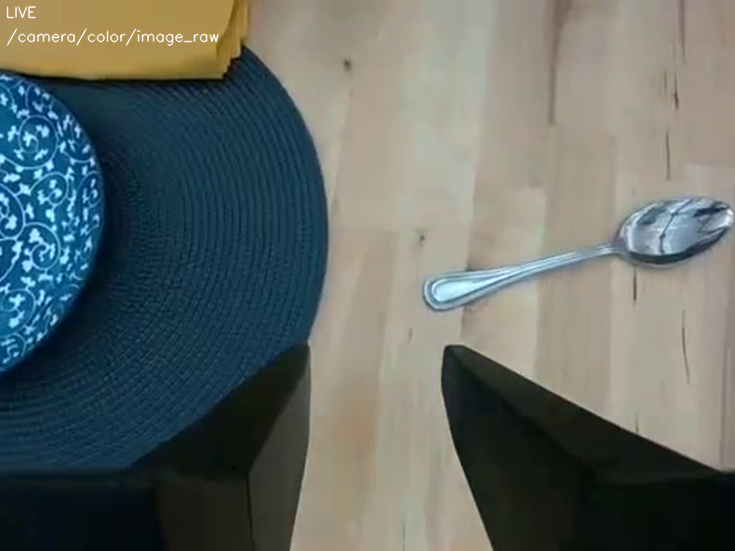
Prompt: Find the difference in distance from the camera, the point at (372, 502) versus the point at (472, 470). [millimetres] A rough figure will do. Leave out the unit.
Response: 177

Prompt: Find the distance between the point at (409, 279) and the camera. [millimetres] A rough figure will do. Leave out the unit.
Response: 300

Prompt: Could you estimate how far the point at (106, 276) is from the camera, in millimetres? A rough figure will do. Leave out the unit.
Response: 292

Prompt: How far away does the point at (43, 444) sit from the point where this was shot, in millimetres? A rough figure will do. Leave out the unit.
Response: 265

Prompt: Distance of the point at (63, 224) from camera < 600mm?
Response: Yes

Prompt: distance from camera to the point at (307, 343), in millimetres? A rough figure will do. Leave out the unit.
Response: 287

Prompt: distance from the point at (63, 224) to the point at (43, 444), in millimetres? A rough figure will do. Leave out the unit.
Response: 132

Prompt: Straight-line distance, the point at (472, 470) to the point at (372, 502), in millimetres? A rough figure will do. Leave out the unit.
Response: 199

